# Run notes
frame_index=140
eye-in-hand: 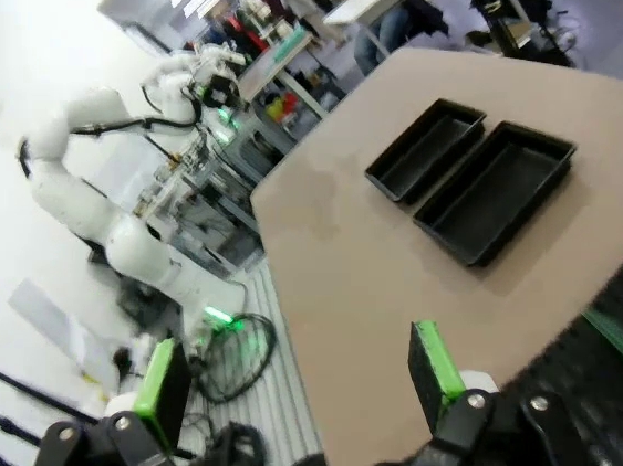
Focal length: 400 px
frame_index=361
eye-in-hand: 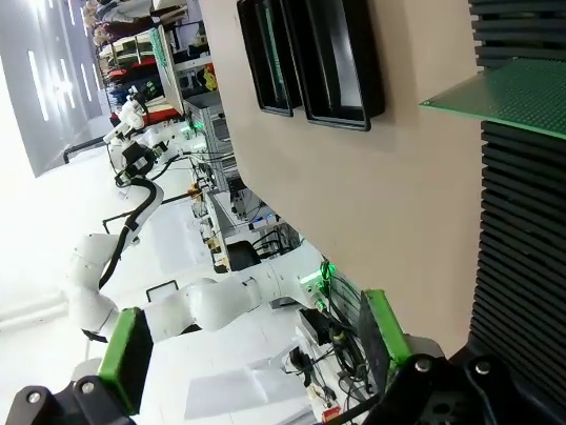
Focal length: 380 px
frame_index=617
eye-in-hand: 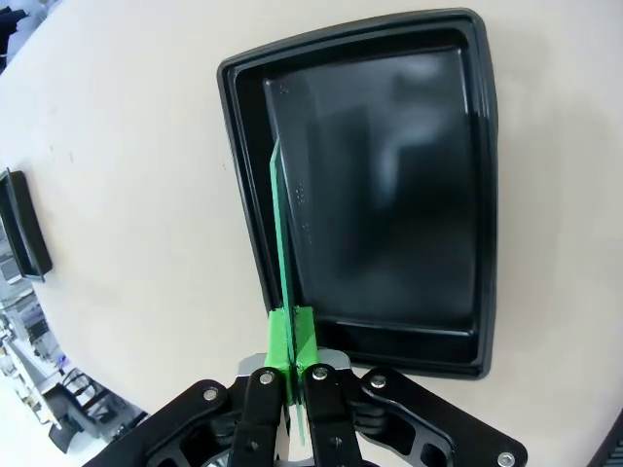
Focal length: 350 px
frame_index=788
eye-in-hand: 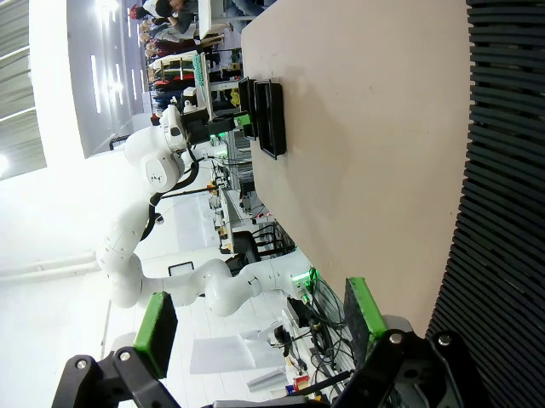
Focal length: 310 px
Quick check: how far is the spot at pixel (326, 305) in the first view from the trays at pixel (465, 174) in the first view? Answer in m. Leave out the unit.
0.267

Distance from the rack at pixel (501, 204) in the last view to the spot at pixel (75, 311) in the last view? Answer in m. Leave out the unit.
4.478

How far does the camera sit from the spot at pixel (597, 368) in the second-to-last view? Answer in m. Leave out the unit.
0.165

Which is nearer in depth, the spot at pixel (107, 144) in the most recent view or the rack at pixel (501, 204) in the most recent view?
rack at pixel (501, 204) in the most recent view

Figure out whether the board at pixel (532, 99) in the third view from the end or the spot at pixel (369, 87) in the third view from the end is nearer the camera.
board at pixel (532, 99) in the third view from the end

